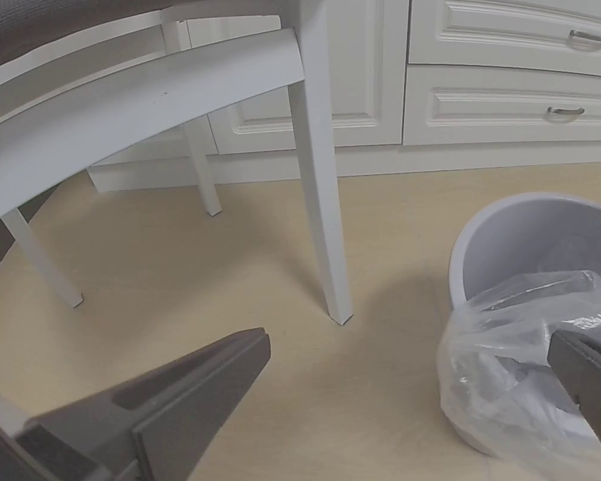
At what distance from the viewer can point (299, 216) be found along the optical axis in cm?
63.5

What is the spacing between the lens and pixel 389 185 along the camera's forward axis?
0.66 meters

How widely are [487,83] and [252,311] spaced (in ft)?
1.98

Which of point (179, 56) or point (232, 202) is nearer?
point (179, 56)

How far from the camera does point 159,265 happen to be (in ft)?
1.98

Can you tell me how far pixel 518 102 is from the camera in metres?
0.50

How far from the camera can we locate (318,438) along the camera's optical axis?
1.164 feet

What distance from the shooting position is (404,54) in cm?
47.3

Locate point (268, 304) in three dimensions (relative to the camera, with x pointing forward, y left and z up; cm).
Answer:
(50.4, 5.2, -9.9)

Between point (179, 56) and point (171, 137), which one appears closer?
point (179, 56)

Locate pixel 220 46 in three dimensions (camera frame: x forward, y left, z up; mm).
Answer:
(167, 54, 111)

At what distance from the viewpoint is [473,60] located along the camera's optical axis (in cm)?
45.3

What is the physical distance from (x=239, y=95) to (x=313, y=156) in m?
0.09

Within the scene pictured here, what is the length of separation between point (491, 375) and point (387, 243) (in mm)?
409

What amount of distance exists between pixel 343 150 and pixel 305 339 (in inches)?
15.70

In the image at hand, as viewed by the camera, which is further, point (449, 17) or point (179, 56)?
point (449, 17)

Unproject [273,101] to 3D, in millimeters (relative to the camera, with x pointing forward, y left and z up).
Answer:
(580, 64, 266)

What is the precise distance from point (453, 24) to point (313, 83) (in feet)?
1.36

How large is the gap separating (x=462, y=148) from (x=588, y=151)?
39.2 cm

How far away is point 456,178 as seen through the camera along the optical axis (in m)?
0.64

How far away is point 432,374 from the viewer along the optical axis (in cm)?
37.3
